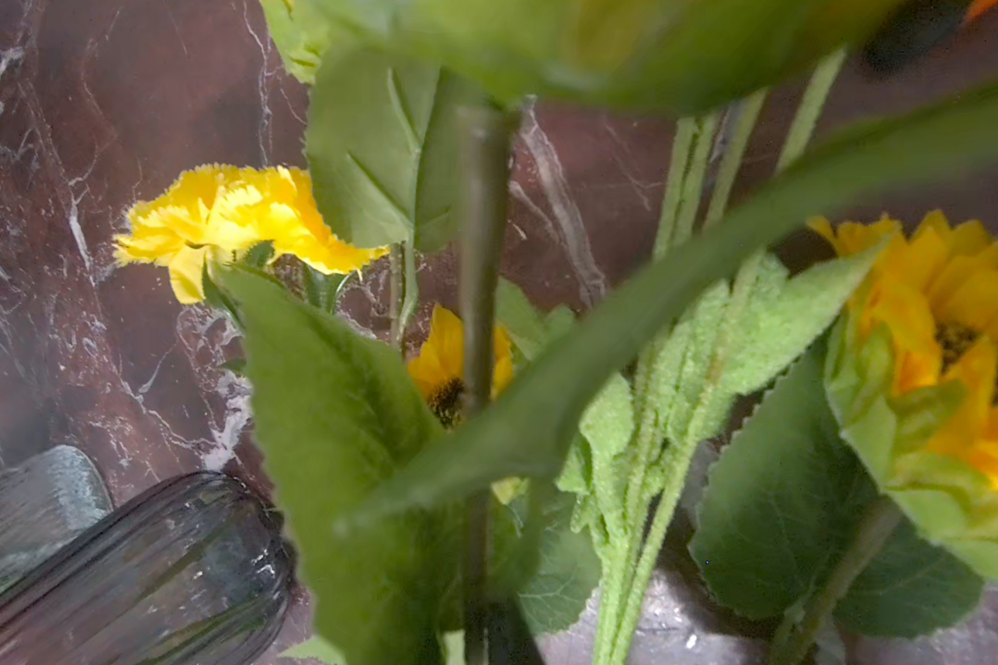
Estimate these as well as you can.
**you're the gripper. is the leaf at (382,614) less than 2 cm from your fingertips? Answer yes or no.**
No

